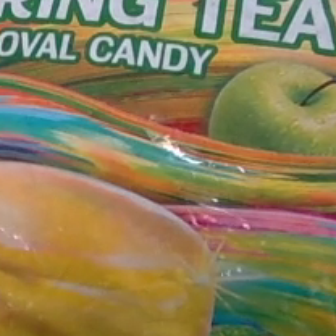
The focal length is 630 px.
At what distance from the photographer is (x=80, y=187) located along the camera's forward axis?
0.095 metres

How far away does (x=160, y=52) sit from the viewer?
0.105 metres

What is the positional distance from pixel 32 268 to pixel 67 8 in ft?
0.149

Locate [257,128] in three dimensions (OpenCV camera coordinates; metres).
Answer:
(0.013, -0.006, 0.100)

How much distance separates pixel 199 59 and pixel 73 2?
0.94 inches

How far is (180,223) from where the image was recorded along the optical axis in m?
0.095

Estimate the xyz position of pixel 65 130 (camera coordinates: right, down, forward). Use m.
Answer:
(-0.016, -0.006, 0.100)

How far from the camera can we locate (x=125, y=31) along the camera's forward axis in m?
0.106

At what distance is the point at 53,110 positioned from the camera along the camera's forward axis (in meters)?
0.101

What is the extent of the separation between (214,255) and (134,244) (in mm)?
12

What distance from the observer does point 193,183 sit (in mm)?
97

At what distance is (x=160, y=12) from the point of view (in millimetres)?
107

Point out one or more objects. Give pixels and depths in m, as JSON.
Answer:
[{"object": "green packet", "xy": [183, 102], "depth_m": 0.101}]

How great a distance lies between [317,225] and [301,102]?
0.019m

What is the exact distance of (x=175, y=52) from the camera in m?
0.105
